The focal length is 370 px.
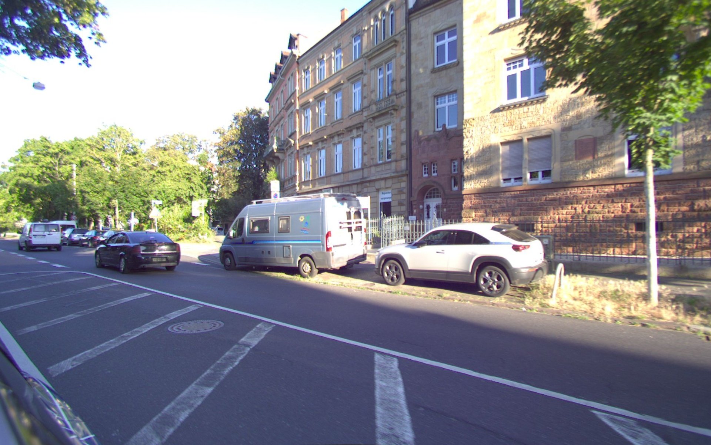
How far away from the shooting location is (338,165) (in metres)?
27.8

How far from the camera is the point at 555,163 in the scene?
1492 cm

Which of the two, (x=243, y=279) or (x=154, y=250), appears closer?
(x=243, y=279)

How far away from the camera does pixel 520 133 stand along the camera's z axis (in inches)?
621

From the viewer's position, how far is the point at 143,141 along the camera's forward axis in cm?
5191

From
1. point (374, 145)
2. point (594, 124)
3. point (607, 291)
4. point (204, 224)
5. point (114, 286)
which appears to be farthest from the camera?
point (204, 224)

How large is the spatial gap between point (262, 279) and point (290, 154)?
25.2m

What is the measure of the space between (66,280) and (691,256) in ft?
61.3

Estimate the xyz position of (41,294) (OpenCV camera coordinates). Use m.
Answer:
(-6.68, 1.55, 7.99)

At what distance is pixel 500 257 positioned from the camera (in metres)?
7.88

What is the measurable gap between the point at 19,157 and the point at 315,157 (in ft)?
148

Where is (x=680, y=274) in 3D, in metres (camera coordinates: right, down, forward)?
(8.41, 1.30, 9.39)

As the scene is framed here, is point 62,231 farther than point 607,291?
Yes

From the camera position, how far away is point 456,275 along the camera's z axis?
28.1 feet

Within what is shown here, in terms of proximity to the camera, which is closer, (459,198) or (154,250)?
(154,250)

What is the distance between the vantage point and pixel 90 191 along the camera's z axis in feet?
120

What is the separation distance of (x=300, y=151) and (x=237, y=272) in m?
21.0

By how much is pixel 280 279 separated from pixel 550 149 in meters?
12.0

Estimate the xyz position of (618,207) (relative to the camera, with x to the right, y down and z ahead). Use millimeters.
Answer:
(9831, -499, 13495)

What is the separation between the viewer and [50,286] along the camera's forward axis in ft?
30.0

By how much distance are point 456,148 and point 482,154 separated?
2800 mm

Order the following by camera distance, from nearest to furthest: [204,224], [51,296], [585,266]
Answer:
[51,296] < [585,266] < [204,224]

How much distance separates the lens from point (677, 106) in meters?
6.45
